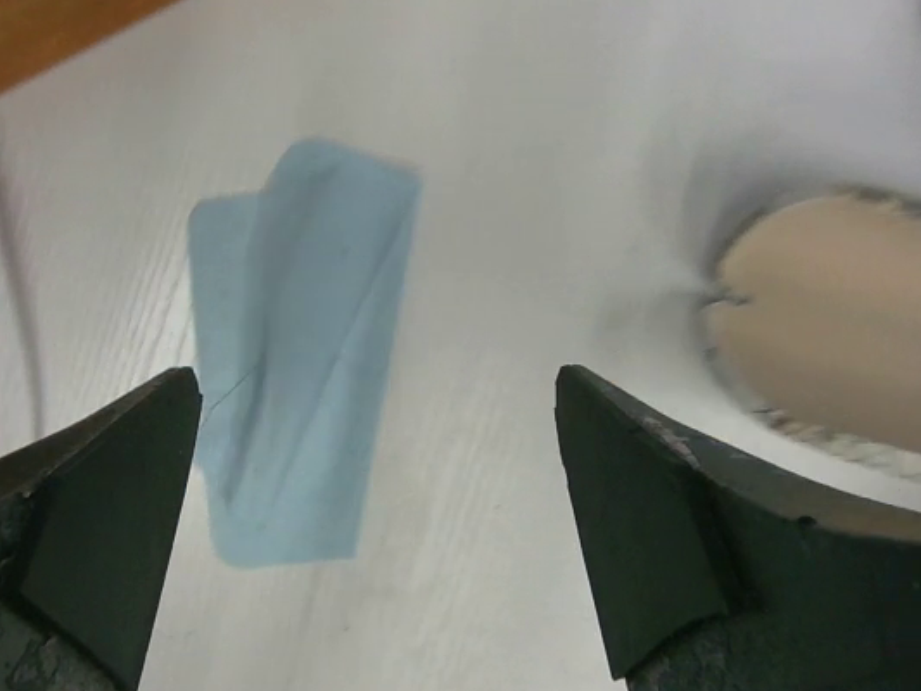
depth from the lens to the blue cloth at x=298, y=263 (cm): 24.1
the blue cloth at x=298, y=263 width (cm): 6.8
